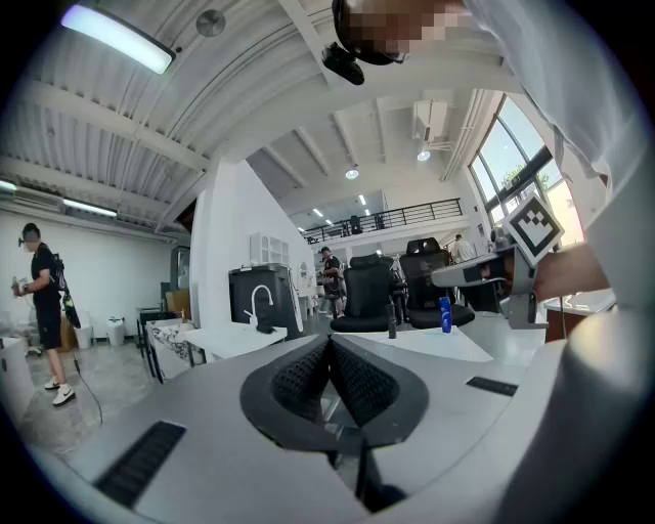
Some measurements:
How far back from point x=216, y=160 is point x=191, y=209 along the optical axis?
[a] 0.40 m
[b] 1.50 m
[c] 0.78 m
c
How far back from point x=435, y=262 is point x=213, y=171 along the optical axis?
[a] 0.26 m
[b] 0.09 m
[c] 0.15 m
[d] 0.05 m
a
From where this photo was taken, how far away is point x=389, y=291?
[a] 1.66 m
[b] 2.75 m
a
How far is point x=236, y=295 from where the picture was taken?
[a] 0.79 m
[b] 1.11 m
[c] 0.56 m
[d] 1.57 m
d
